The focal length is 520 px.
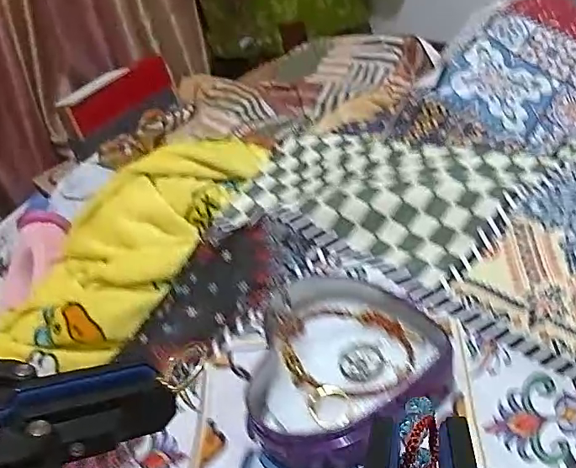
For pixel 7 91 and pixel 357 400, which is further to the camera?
pixel 7 91

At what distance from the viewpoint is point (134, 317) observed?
0.481m

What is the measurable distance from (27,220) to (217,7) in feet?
3.955

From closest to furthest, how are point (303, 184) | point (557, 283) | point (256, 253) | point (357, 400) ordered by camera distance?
point (357, 400)
point (557, 283)
point (256, 253)
point (303, 184)

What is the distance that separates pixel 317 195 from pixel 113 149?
2.334 feet

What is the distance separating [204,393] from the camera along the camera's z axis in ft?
0.937

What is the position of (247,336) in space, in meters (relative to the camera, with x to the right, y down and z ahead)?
(-0.025, 0.060, 0.309)

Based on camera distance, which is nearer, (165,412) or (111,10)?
(165,412)

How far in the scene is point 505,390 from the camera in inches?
9.30

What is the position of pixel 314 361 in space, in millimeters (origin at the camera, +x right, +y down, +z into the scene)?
(12, 62, 249)

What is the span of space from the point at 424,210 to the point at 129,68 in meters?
1.099

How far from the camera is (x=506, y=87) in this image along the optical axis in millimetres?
550

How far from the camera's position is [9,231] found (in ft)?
3.067

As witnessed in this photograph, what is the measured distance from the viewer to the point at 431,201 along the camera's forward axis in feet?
1.073

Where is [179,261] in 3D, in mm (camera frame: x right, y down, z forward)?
(-109, 25, 515)

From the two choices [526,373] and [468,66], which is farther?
[468,66]

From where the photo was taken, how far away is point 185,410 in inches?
10.99

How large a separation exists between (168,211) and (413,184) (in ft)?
0.987

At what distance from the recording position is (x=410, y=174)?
352mm

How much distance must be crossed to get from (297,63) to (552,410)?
1.086 meters

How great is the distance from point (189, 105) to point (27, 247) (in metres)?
0.462

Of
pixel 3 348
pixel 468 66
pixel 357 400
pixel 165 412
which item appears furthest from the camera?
pixel 468 66

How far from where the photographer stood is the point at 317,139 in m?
0.487
